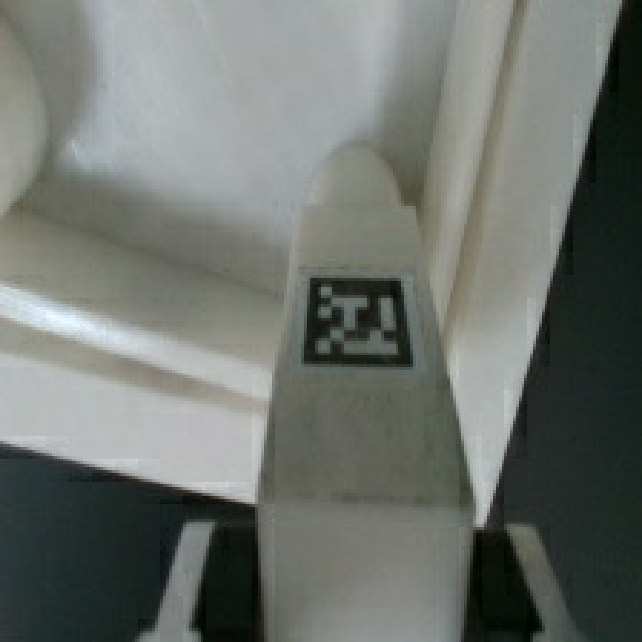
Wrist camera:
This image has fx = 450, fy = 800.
Q: Of pixel x=609, y=285 and pixel x=488, y=107, which one is farther from the camera?
A: pixel x=609, y=285
Q: From this vantage point, how far off is pixel x=190, y=359, in centimetres?
A: 13.1 cm
Q: Could you estimate how far pixel x=511, y=170 is from the camera, in centimetres?
A: 11.2 cm
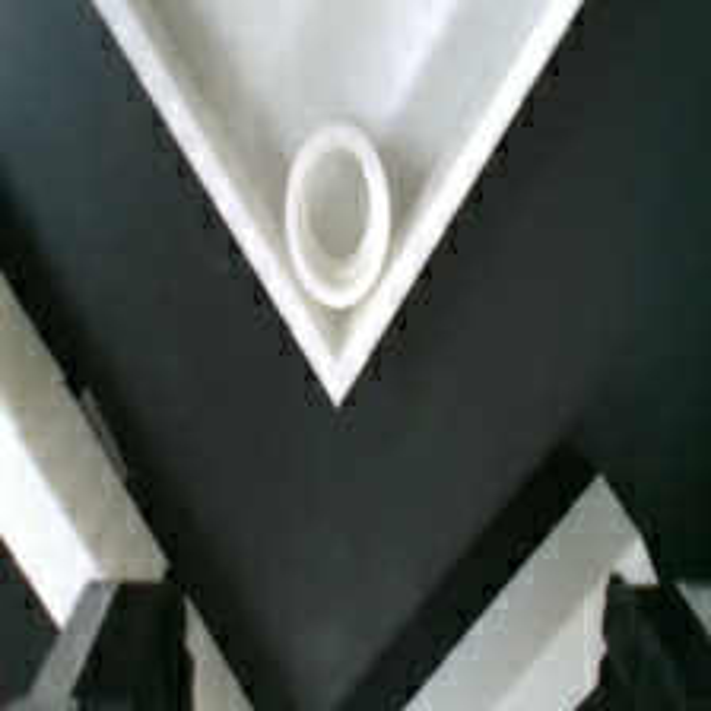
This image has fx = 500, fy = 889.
Q: From this vantage point, how far off is pixel x=42, y=382, in centimetres?
A: 18.0 cm
Q: Could you estimate how far pixel x=417, y=306 is from the camera, in centimetres?
A: 18.9 cm
